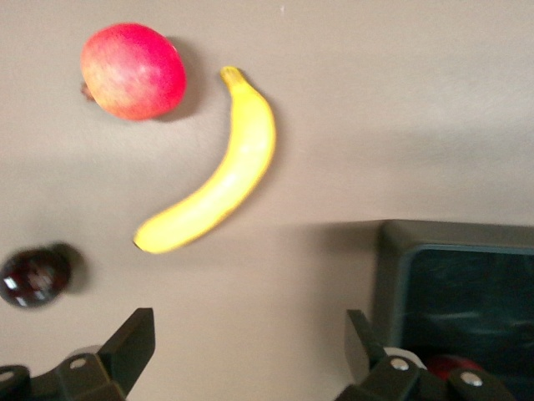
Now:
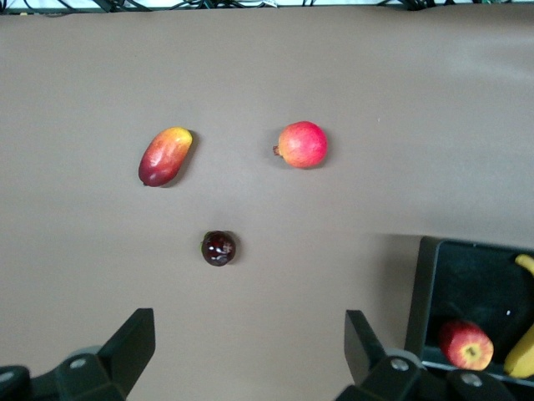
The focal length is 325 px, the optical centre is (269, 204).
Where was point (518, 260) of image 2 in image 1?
out of view
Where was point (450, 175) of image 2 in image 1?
[422, 103]
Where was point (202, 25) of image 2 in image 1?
out of view
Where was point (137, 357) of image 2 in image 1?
on the gripper
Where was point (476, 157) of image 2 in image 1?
[469, 63]
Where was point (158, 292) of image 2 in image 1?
out of view
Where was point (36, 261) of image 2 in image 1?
out of view
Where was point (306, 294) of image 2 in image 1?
[201, 330]
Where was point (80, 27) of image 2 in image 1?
out of view
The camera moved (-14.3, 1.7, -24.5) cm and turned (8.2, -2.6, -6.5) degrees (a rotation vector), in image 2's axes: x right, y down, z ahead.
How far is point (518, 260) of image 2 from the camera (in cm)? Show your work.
In image 1: out of view, so can't triangulate
Depth by eye ≈ 50.7 cm
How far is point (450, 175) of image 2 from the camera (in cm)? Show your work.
In image 1: (422, 103)
Lens distortion: small
Corrected for the turn = (422, 103) rotated by (-8.2, 2.6, 6.5) degrees = (443, 169)
Parallax in x = 443 - 450 = -7 px, too small to triangulate
Depth by eye ≈ 53.2 cm
